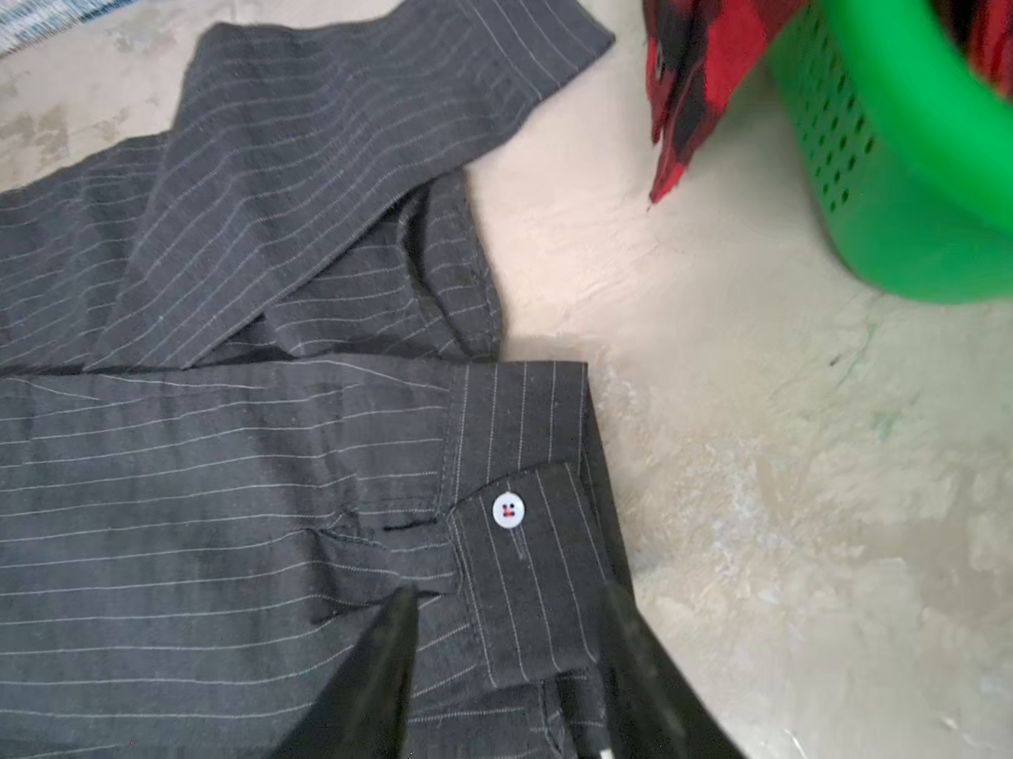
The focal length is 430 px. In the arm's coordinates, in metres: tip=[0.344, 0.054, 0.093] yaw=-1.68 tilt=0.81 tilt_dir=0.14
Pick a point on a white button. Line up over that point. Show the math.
White button: at (508, 504)
Spot straight below the gripper: (539, 588)
Gap right in the image ≈ -0.010 m
Gap up in the image ≈ 0.024 m
Image right, in the arm's axes = (cos(yaw), sin(yaw)) = (cos(-1.68), sin(-1.68)) = (-0.109, -0.994)
Image up, in the arm's axes = (-sin(yaw), cos(yaw)) = (0.994, -0.109)
Move = gap right * image right + gap up * image up = -0.010 * (-0.109, -0.994) + 0.024 * (0.994, -0.109) = (0.025, 0.007) m
Target = tip + move = (0.344, 0.054) + (0.025, 0.007) = (0.369, 0.061) m
Distance to move = sqrt(0.025^2 + 0.007^2) = 0.026 m
Already lined up (within 0.02 m)? 0.026 >= 0.02, so no
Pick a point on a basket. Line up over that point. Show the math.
Basket: at (968, 207)
Spot straight below the gripper: (539, 588)
Gap right in the image ≈ 0.097 m
Gap up in the image ≈ 0.073 m
Image right, in the arm's axes = (cos(yaw), sin(yaw)) = (cos(-1.68), sin(-1.68)) = (-0.109, -0.994)
Image up, in the arm's axes = (-sin(yaw), cos(yaw)) = (0.994, -0.109)
Move = gap right * image right + gap up * image up = 0.097 * (-0.109, -0.994) + 0.073 * (0.994, -0.109) = (0.062, -0.104) m
Target = tip + move = (0.344, 0.054) + (0.062, -0.104) = (0.406, -0.050) m
Distance to move = sqrt(0.062^2 + (-0.104)^2) = 0.121 m
Already lined up (within 0.02 m)? 0.121 >= 0.02, so no
